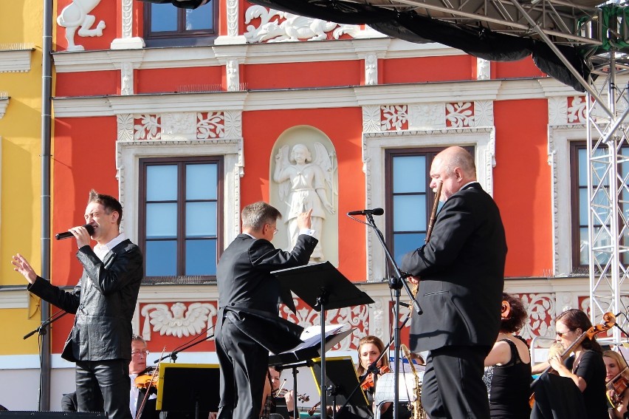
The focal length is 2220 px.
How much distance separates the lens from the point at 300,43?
96.3 feet

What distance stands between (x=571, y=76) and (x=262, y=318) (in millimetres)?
8026

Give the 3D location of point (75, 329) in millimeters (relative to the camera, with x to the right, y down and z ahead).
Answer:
(-1611, 812, 14984)

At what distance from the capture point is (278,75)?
29687 millimetres

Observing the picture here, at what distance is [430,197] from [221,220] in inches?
109

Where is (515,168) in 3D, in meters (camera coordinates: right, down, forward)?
(2.59, -0.52, 28.56)

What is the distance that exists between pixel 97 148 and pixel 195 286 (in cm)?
254

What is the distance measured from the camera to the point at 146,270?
2952 cm

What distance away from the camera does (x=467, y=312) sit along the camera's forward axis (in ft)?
40.6

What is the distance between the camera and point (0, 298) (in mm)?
29328

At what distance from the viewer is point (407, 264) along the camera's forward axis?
1273cm

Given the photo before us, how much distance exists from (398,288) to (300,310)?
47.3 ft

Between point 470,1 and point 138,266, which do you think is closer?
point 138,266

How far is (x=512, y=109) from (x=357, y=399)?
37.5ft

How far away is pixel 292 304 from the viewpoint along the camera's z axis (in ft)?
54.3

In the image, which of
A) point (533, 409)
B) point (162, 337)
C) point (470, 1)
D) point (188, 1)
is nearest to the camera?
point (533, 409)

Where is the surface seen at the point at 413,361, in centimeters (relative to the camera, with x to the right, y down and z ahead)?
(104, 160, 2336)

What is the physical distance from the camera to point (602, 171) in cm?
2848

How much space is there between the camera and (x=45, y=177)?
29.7 metres

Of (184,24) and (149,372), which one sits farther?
(184,24)

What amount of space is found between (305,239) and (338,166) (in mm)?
13348

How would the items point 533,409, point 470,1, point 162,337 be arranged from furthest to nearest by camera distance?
point 162,337 > point 470,1 > point 533,409
